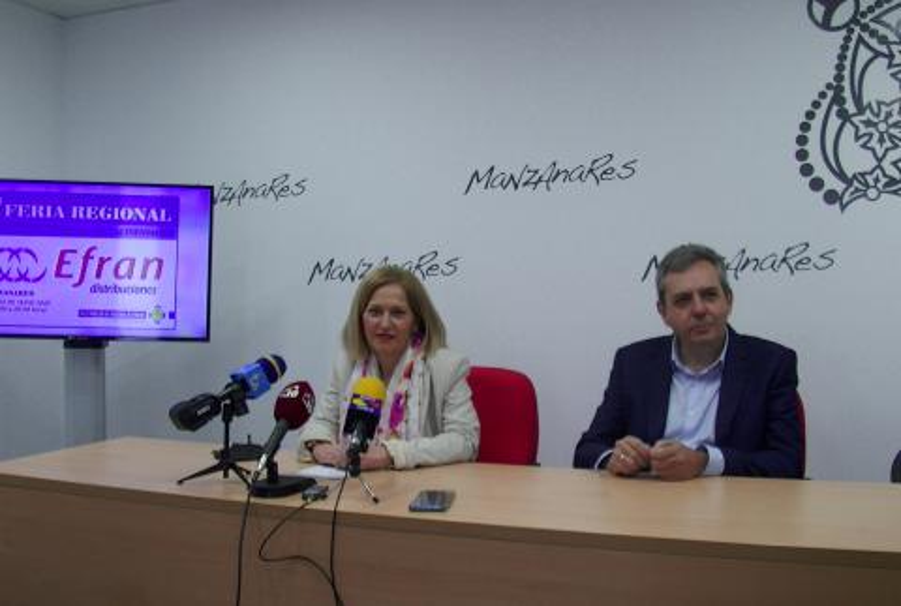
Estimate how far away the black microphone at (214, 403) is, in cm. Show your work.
Opposite edges: (174, 427), (287, 365)
Actual span across the line of sight: about 31.9 cm
Apparent span = sqrt((287 - 174)^2 + (427 - 365)^2) = 129 px
Focal length: about 700 px
Depth = focal length * actual span / apparent span = 700 * 31.9 / 129 = 173.1 cm
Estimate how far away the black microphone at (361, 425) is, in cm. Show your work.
Opposite edges: (374, 376), (350, 475)
Actual span across the line of sight: about 23.8 cm
Apparent span = sqrt((374 - 350)^2 + (475 - 376)^2) = 102 px
Depth = focal length * actual span / apparent span = 700 * 23.8 / 102 = 163.3 cm
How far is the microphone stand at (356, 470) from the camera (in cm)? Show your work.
Opposite edges: (360, 436), (373, 503)
Actual span across the line of sight: about 15.4 cm
Apparent span = sqrt((373 - 360)^2 + (503 - 436)^2) = 68 px
Depth = focal length * actual span / apparent span = 700 * 15.4 / 68 = 158.5 cm
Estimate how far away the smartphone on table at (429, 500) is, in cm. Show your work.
Opposite edges: (410, 501), (454, 500)
Actual span across the line of sight: about 10.0 cm
Apparent span = sqrt((454 - 410)^2 + (501 - 500)^2) = 44 px
Depth = focal length * actual span / apparent span = 700 * 10.0 / 44 = 159.1 cm
